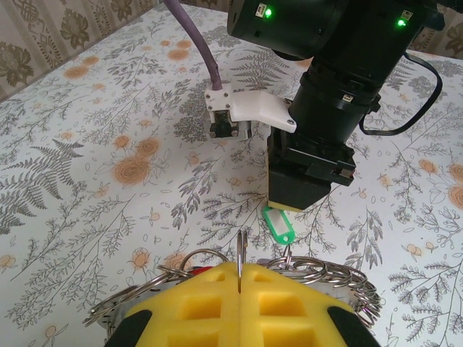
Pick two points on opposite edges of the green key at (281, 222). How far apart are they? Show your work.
Real span ~ 2.2 cm
Edge pixels: (269, 228), (288, 220)
Apparent span = sqrt((288 - 269)**2 + (228 - 220)**2) = 21 px
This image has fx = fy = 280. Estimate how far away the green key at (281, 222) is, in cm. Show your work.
Depth = focal length * real span / apparent span = 280 * 2.2 / 21 = 29.3 cm
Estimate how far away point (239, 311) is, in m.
0.063
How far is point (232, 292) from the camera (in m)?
0.071
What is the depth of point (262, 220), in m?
0.307
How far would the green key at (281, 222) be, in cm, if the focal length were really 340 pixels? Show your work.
Depth = focal length * real span / apparent span = 340 * 2.2 / 21 = 35.6 cm
